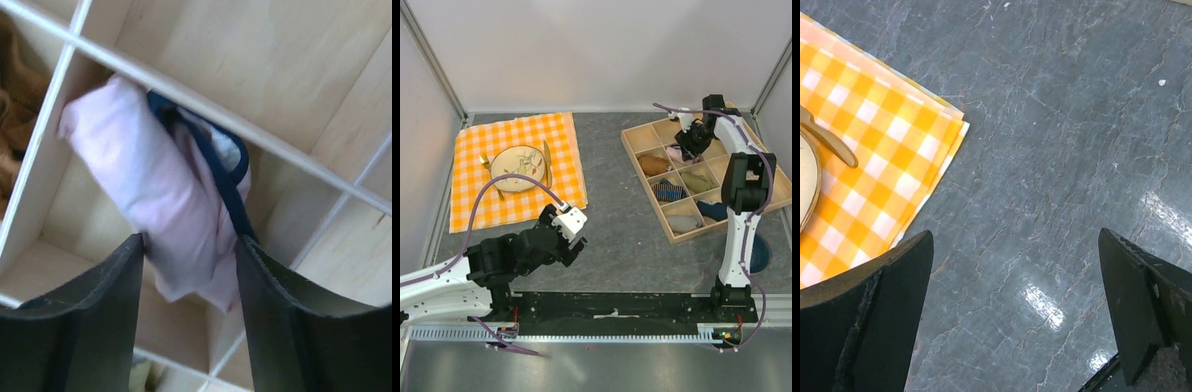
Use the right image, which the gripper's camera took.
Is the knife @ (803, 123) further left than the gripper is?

yep

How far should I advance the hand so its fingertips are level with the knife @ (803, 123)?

Roughly 25.2 cm.

